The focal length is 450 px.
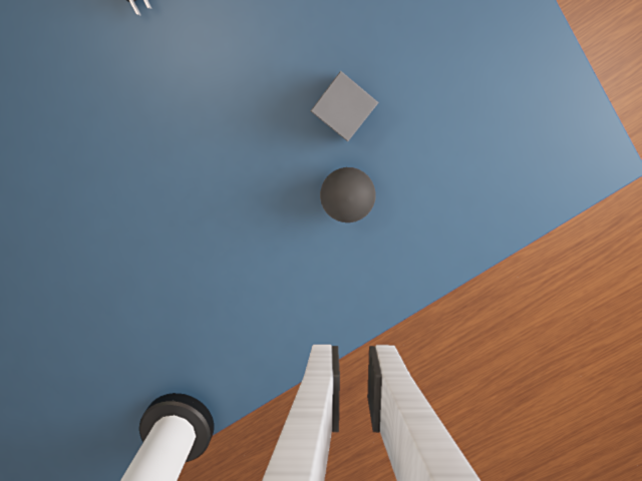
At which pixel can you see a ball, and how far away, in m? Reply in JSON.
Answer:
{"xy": [347, 194], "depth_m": 0.431}

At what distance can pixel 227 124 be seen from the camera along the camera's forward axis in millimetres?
474

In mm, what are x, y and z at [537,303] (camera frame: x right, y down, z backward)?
(567, 164, -1178)

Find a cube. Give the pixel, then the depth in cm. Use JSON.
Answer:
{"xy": [344, 106], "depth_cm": 42.0}

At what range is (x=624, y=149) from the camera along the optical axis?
1.515 feet

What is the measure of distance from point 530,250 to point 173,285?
0.936 metres

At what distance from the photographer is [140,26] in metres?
0.452

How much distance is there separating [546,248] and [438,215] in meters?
0.787

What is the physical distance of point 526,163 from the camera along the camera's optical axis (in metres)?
0.470

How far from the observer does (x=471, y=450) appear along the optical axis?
130.6 centimetres

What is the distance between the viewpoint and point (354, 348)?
535 millimetres

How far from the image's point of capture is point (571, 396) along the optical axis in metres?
1.245

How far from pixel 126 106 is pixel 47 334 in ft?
0.974

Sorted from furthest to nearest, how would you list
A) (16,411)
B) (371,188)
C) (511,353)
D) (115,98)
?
(511,353) > (16,411) > (115,98) > (371,188)

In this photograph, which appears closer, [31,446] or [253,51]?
[253,51]

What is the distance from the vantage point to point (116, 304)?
1.754ft

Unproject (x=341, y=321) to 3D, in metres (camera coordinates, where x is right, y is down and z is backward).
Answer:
(0.024, 0.095, -0.527)

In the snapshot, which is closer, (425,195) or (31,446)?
(425,195)

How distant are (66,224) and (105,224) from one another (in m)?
0.046
